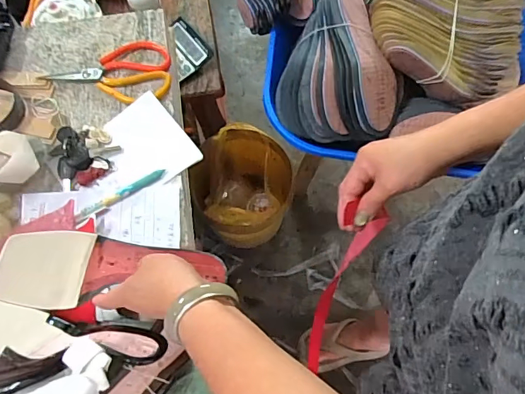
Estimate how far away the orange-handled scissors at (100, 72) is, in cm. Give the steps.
Edge pixels: (39, 77), (170, 57)
Physical size across the view ≈ 19.6 cm
Size in the image = √((170 − 39)² + (77 − 57)²) = 133 px
Focal length ≈ 440 px
Distance from the camera = focal length × physical size ÷ size in the image = 440 × 19.6 ÷ 133 = 64.8 cm
